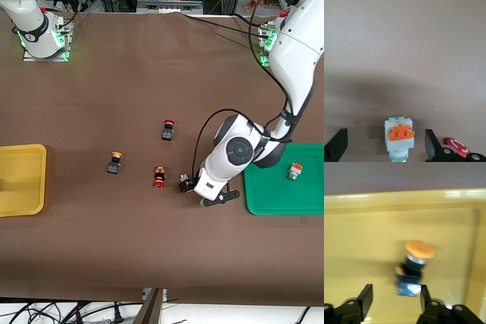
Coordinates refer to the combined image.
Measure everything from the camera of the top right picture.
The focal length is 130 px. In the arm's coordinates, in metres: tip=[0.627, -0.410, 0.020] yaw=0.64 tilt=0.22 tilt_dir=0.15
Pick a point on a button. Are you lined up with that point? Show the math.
Button: at (399, 136)
Where the gripper would land: (385, 127)
Gap right in the image ≈ 0.017 m
Gap up in the image ≈ -0.012 m
Image right, in the arm's axes = (cos(yaw), sin(yaw)) = (cos(0.64), sin(0.64)) = (0.802, 0.597)
Image up, in the arm's axes = (-sin(yaw), cos(yaw)) = (-0.597, 0.802)
Move = gap right * image right + gap up * image up = 0.017 * (0.802, 0.597) + (-0.012) * (-0.597, 0.802) = (0.021, 0.001) m
Goal = tip + move = (0.627, -0.410) + (0.021, 0.001) = (0.648, -0.409) m
Length of the move = sqrt(0.021^2 + 0.001^2) = 0.021 m
Lined up (within 0.02 m)? 0.021 >= 0.02, so no
